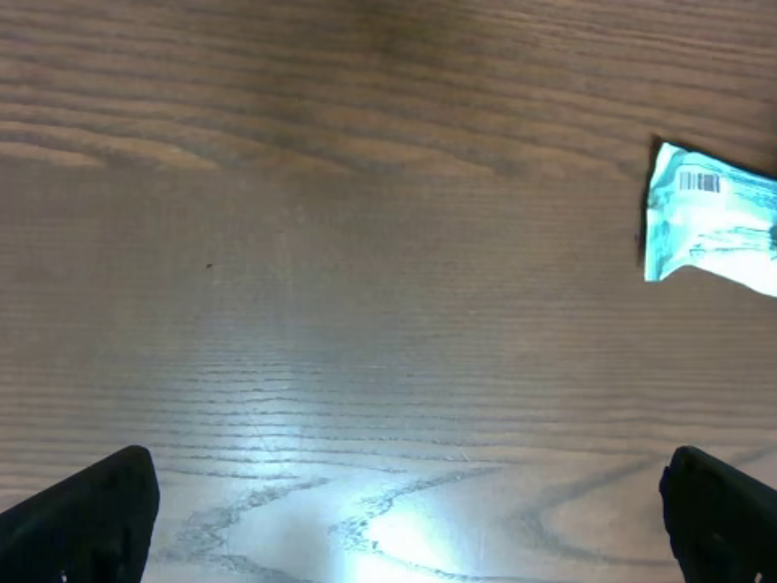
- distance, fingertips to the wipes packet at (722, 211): 338 mm
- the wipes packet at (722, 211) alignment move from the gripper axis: 209 mm right, 31 mm down
